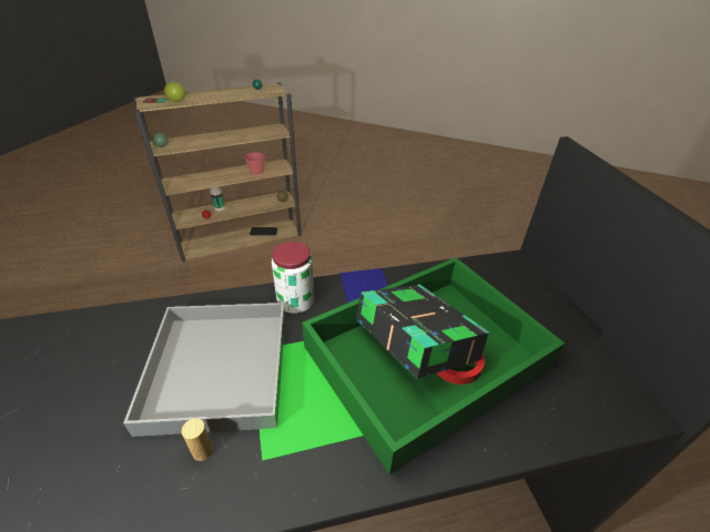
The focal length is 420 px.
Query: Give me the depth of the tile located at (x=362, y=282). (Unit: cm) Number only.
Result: 101.0
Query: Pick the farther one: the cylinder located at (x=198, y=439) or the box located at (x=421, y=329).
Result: box
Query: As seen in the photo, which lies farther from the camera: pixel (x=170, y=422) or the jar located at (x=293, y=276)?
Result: jar located at (x=293, y=276)
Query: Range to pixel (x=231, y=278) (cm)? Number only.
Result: 195.8
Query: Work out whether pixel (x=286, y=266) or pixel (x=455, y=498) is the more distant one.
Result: pixel (x=455, y=498)
